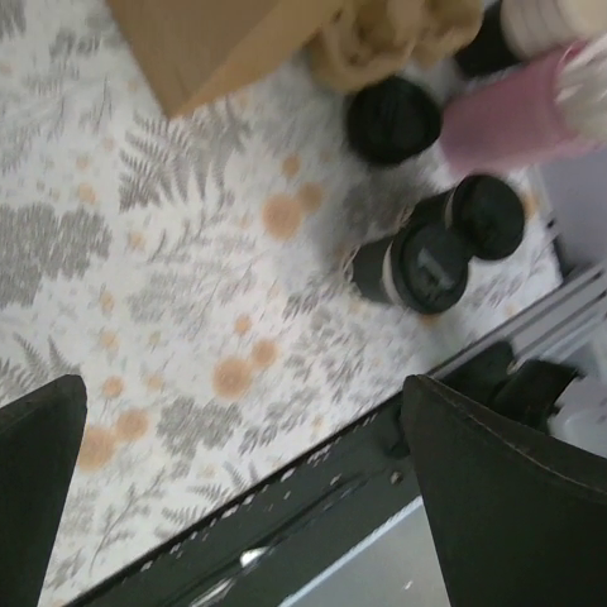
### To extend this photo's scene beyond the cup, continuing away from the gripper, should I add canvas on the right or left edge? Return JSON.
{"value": "right"}

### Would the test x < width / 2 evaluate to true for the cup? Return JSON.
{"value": "no"}

